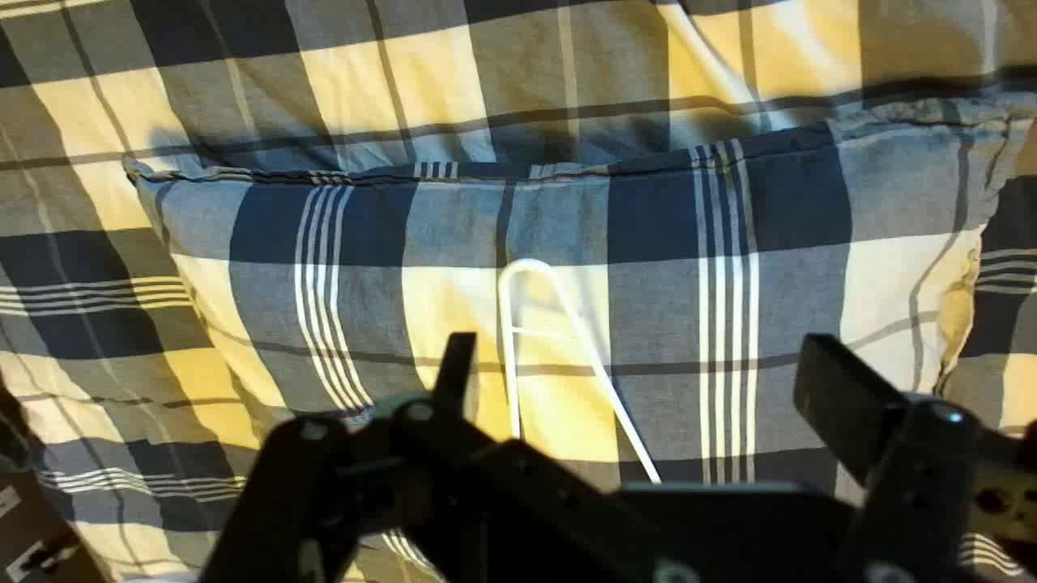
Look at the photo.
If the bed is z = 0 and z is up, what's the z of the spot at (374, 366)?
14.0cm
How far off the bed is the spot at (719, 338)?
14.0cm
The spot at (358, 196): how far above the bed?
7.7cm
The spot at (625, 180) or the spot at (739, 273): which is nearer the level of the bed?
the spot at (625, 180)
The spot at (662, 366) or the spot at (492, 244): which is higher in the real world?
the spot at (662, 366)
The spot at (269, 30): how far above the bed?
0.0cm
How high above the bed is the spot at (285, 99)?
0.0cm
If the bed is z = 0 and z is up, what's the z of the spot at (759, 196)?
8.9cm
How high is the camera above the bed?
50.7cm
